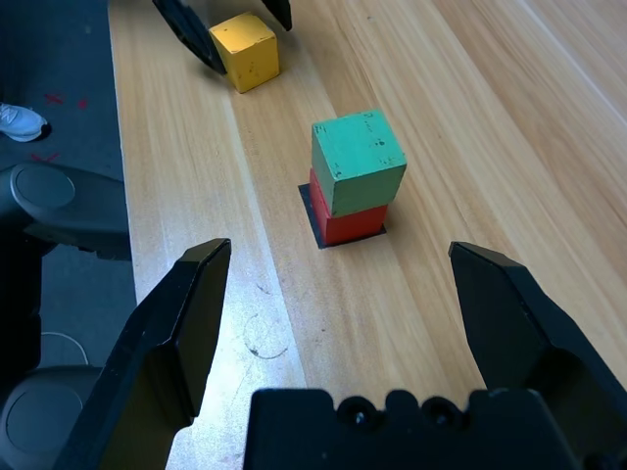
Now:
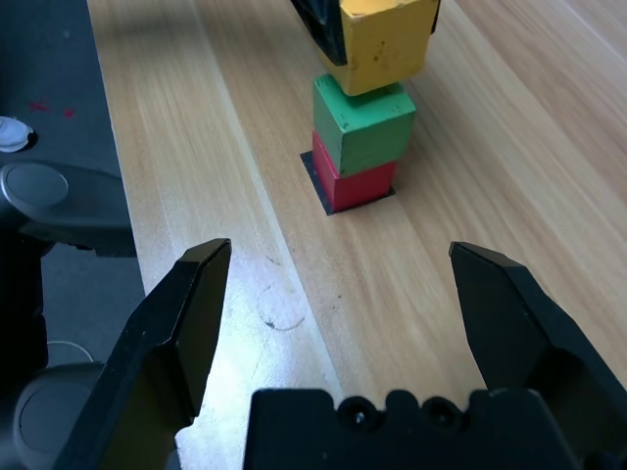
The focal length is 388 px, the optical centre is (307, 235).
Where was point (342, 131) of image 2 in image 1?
[334, 179]
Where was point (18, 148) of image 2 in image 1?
[31, 138]
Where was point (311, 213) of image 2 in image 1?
[303, 246]
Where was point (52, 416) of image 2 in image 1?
[39, 418]
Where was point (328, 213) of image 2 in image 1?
[320, 247]
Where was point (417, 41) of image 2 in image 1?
moved
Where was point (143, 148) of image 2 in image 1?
[149, 167]
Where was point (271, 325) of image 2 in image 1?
[255, 353]
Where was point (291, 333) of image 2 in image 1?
[273, 362]
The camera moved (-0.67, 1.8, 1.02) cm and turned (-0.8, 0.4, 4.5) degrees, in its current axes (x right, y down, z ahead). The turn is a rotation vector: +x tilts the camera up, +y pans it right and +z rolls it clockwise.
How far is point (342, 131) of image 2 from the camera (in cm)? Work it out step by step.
Match in image 1: (334, 179)
Lens distortion: small
Corrected for the turn = (334, 179) rotated by (0.8, -0.4, -4.5) degrees = (327, 172)
Shift in y = 172 - 131 = 41 px
Pixels from centre = 172 - 235 = -63 px
Depth = (focal length * move down - pixels from centre * move ahead) / shift = (388 * 1.8 - (-63) * 1.02) / 41 = (698.4 - (-64.26)) / 41 = 762.66 / 41 = 18.6 cm
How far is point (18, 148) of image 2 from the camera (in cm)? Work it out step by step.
Match in image 1: (31, 138)
Lens distortion: small
Corrected for the turn = (31, 138) rotated by (0.8, -0.4, -4.5) degrees = (19, 154)
Shift in y = 154 - 148 = 6 px, too small to triangulate
Depth by eye: about 117.8 cm
